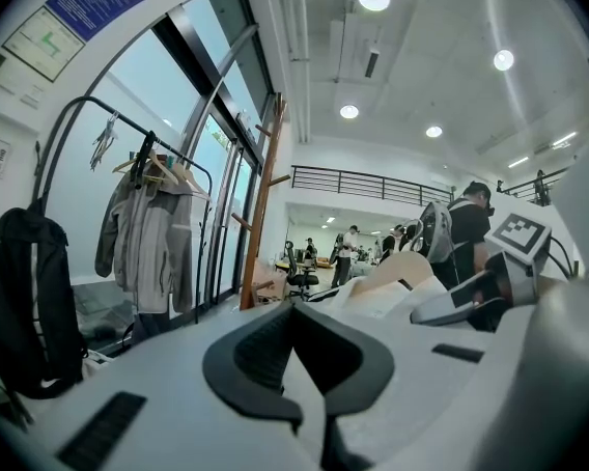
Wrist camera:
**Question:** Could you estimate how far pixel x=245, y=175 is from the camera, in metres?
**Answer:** I'd estimate 2.485 m.

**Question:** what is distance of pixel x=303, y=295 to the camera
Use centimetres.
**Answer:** 296.1 cm or so.

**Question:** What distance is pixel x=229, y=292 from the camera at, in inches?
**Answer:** Looks like 97.1 in.

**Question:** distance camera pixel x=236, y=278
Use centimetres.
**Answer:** Roughly 265.8 cm from the viewpoint.

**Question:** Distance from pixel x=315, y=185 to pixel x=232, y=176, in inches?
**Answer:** Somewhere around 132.2 in.

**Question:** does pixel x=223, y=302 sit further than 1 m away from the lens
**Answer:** yes

